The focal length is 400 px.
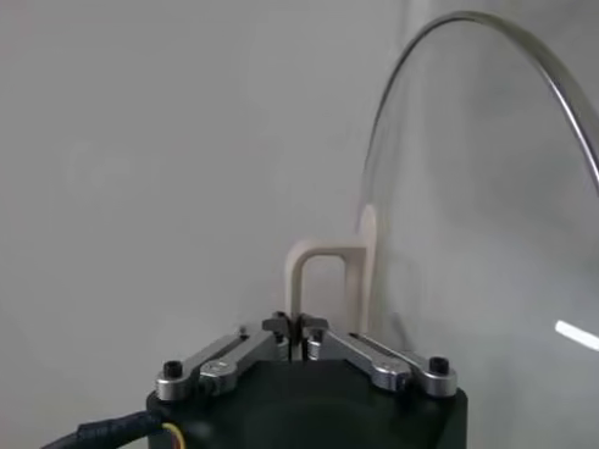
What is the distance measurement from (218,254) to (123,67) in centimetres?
29.8

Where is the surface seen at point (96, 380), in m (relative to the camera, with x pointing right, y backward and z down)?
(-0.349, -0.660, 0.267)

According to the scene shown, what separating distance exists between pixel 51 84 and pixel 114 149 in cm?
12.1

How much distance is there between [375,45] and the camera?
0.547m

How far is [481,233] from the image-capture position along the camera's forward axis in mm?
313

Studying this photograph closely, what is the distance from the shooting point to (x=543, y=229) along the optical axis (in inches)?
9.63

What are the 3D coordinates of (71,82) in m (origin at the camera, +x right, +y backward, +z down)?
(-0.322, -0.541, -0.200)

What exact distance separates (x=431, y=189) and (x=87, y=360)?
60.7 centimetres

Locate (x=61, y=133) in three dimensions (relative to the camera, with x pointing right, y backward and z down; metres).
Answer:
(-0.346, -0.558, -0.132)

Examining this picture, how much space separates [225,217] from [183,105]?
0.171 metres

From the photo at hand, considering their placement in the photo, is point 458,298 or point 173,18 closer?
point 458,298

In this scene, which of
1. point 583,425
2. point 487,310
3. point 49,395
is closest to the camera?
point 583,425

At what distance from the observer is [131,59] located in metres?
0.538

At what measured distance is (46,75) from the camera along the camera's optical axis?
1.763ft

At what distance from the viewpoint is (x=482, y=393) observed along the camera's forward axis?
0.995ft

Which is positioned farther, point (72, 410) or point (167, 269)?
point (72, 410)

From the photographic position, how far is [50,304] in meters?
0.623

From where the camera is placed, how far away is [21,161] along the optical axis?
22.21 inches

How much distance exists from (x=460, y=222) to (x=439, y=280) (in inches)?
2.64

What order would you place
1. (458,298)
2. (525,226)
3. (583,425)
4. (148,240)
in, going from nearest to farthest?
1. (583,425)
2. (525,226)
3. (458,298)
4. (148,240)

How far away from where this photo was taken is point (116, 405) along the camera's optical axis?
0.674 m

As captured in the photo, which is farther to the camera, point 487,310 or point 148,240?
point 148,240

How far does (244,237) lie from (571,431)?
0.460 metres
